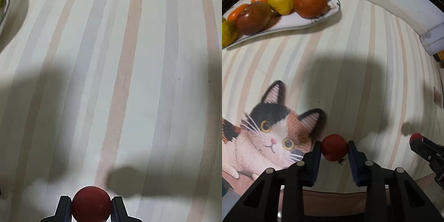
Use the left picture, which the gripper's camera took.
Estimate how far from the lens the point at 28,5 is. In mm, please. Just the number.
248
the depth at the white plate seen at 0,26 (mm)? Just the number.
212
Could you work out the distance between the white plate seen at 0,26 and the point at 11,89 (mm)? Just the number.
94
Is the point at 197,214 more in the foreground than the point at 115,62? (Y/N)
Y.
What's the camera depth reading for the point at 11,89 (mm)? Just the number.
205
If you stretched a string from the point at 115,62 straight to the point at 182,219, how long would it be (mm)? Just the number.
148
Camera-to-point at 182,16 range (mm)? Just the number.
183
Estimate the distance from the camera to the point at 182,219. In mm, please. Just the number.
129
